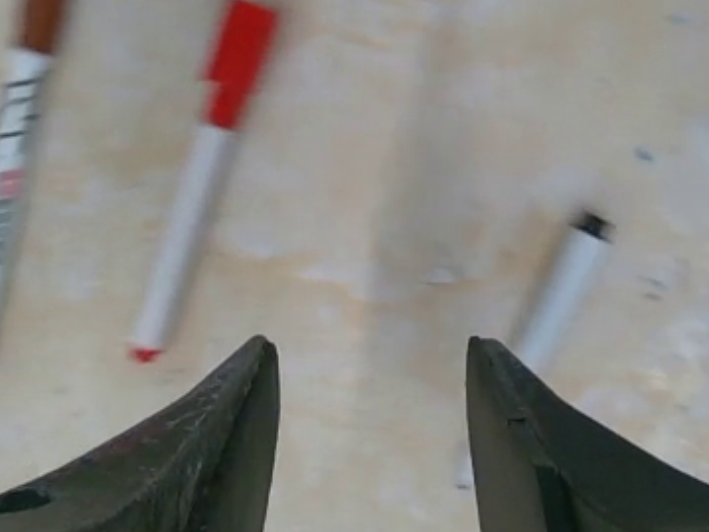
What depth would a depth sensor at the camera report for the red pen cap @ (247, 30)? 20.1cm
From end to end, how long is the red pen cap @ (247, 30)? 3.4cm
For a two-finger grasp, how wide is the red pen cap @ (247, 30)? 1.2cm
